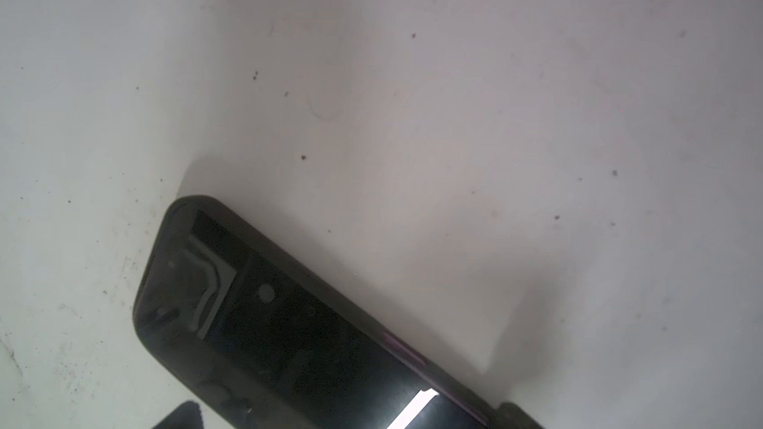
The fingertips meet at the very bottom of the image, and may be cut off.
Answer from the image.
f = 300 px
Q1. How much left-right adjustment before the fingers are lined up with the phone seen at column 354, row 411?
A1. Right 0.5 cm.

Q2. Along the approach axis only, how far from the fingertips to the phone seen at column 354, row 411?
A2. 1.3 cm.

